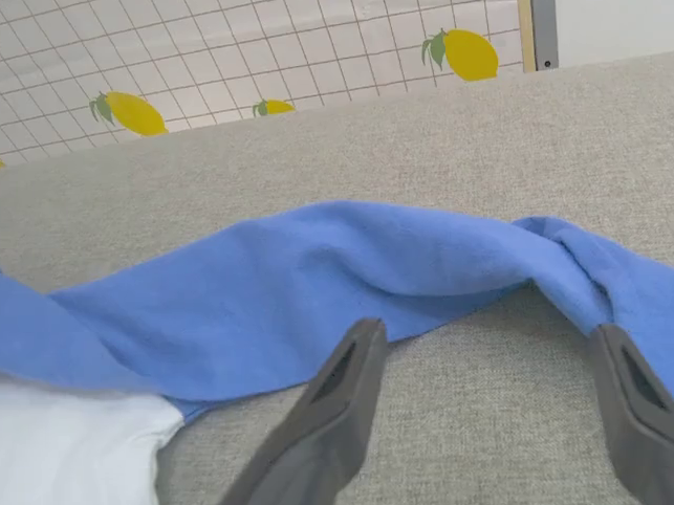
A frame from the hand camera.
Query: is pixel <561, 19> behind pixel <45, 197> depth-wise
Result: Yes
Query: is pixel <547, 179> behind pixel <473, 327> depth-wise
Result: Yes
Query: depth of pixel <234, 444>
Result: About 16.8cm
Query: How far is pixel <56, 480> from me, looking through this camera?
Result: About 16.9cm
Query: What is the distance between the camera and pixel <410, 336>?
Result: About 17.6cm
